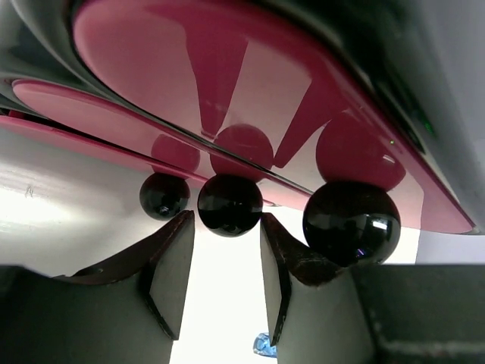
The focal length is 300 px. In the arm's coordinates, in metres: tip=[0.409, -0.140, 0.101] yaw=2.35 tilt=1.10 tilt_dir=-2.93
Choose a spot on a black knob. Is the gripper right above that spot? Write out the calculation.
Black knob: at (351, 218)
Where the gripper would land: (226, 218)
Error right in the image ≈ -0.004 m
Error up in the image ≈ 0.007 m
Image right, in the arm's axes = (cos(yaw), sin(yaw)) = (cos(2.35), sin(2.35)) = (-0.703, 0.711)
Image up, in the arm's axes = (-sin(yaw), cos(yaw)) = (-0.711, -0.703)
Move = error right × image right + error up × image up = -0.004 × (-0.703, 0.711) + 0.007 × (-0.711, -0.703) = (-0.002, -0.008) m
Target = tip + move = (0.409, -0.140) + (-0.002, -0.008) = (0.407, -0.148) m
Length of the move = √((-0.002)² + (-0.008)²) = 0.008 m
Lined up (within 0.02 m)? 0.008 < 0.02, so yes
